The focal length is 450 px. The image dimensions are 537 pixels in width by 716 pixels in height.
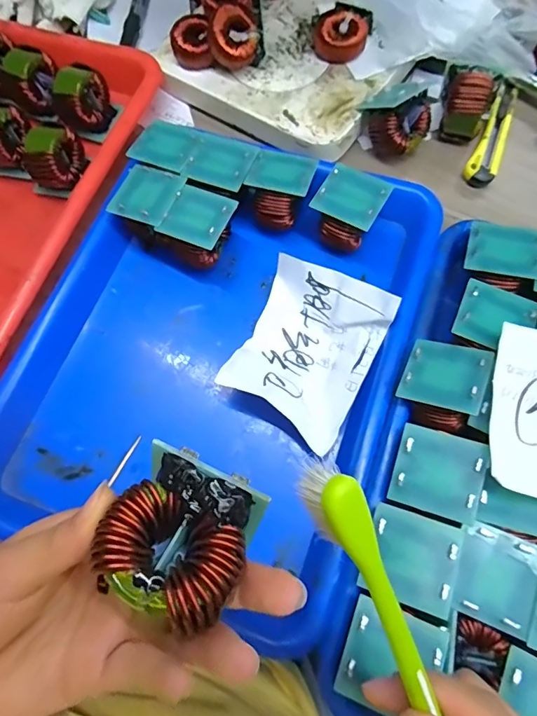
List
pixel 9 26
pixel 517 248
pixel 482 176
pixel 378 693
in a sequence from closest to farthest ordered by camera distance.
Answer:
1. pixel 378 693
2. pixel 517 248
3. pixel 482 176
4. pixel 9 26

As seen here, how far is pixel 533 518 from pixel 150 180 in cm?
33.3

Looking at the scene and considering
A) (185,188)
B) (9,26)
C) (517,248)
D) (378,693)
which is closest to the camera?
(378,693)

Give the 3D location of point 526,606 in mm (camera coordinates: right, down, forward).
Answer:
(132, 127, 230)

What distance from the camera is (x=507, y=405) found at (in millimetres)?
252

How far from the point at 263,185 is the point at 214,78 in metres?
0.145

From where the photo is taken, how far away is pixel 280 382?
11.89 inches

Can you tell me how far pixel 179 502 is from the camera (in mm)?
151

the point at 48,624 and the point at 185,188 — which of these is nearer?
the point at 48,624

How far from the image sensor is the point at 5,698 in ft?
0.539

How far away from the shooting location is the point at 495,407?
9.91 inches

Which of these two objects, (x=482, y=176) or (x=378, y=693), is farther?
(x=482, y=176)

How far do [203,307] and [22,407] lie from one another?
0.481 ft

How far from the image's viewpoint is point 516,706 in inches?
8.49

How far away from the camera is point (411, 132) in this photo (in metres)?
0.375

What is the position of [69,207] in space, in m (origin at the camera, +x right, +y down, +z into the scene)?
(-0.153, -0.116, 0.347)

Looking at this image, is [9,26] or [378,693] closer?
[378,693]

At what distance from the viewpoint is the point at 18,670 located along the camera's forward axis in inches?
6.60

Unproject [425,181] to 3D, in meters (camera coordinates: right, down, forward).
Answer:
(0.139, -0.157, 0.400)

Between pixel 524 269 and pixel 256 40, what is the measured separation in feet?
0.947

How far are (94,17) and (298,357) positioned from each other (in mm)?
415

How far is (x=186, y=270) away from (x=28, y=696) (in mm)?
276

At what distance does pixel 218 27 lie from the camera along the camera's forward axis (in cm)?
37.0
